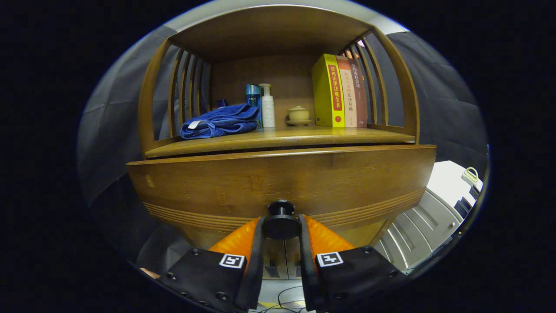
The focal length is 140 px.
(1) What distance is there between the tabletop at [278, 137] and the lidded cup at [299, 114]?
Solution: Around 28.8 cm.
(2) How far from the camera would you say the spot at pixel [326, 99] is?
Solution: Around 35.9 cm.
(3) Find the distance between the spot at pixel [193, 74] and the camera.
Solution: Around 30.5 cm.
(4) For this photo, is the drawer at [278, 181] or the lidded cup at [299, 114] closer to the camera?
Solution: The drawer.
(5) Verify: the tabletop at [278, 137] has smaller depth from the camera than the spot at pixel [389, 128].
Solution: Yes.
